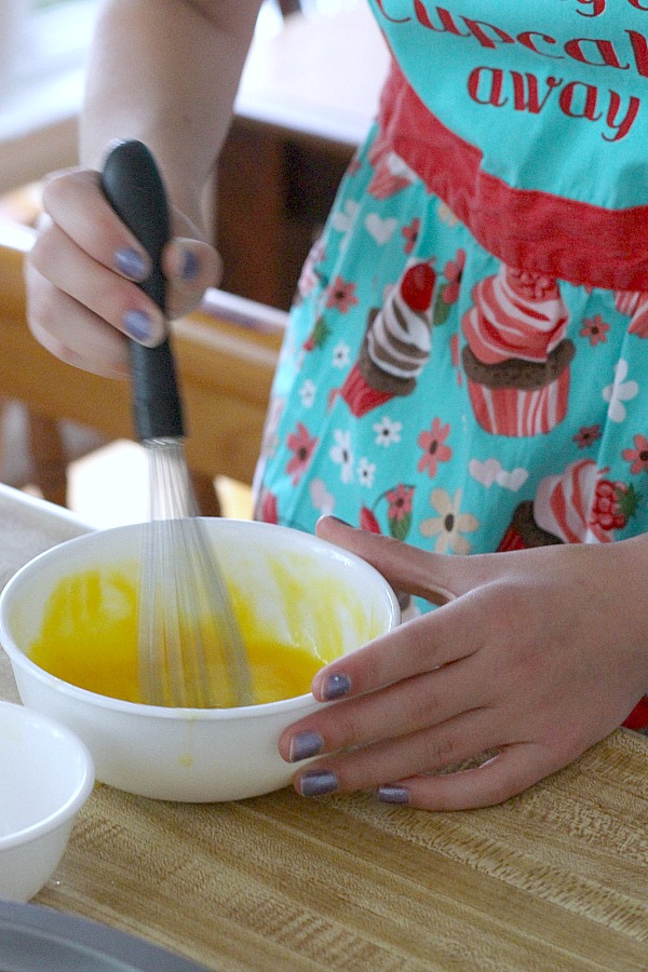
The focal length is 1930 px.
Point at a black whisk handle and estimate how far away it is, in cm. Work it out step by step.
Location: (153, 233)
Edges: (132, 140), (162, 436)
Size in the image = √((162 - 132)² + (436 - 140)²) = 298 px
Physical size ≈ 11.4 cm
Distance from the camera = focal length × physical size / size in the image = 1930 × 11.4 / 298 = 73.8 cm
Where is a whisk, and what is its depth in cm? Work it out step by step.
Location: (175, 525)
Edges: (132, 140), (197, 706)
Size in the image = √((197 - 132)² + (706 - 140)²) = 570 px
Physical size ≈ 22.7 cm
Distance from the camera = focal length × physical size / size in the image = 1930 × 22.7 / 570 = 76.9 cm
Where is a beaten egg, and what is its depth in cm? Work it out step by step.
Location: (112, 638)
Edges: (39, 630), (339, 651)
Size in the image = √((339 - 39)² + (651 - 630)²) = 301 px
Physical size ≈ 12.5 cm
Distance from the camera = focal length × physical size / size in the image = 1930 × 12.5 / 301 = 80.1 cm
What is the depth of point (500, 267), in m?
0.912
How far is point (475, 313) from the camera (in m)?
0.922
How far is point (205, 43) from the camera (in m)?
0.993
